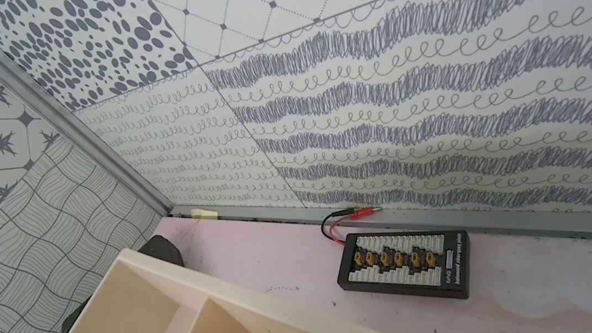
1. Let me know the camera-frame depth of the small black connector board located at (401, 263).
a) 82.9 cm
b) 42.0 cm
b) 42.0 cm
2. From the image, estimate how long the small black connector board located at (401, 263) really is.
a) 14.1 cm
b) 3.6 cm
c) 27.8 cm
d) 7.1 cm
a) 14.1 cm
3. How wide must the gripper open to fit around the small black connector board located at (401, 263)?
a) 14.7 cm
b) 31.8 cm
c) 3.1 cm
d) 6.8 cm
d) 6.8 cm
